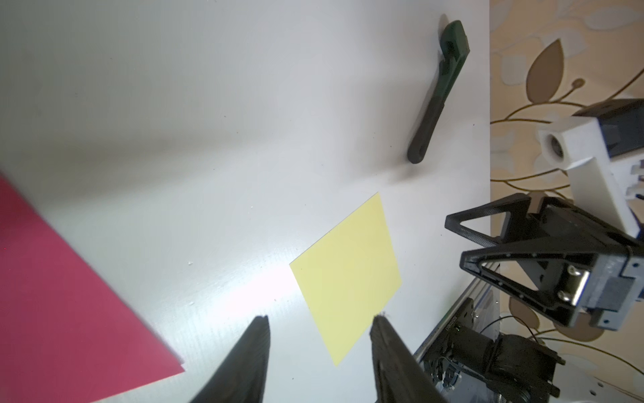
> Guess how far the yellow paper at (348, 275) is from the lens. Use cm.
26.6
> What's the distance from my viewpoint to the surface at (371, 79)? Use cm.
26.4
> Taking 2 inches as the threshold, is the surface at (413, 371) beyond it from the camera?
Yes
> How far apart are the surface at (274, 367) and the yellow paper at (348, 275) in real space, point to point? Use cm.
11.5
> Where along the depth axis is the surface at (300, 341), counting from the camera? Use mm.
232
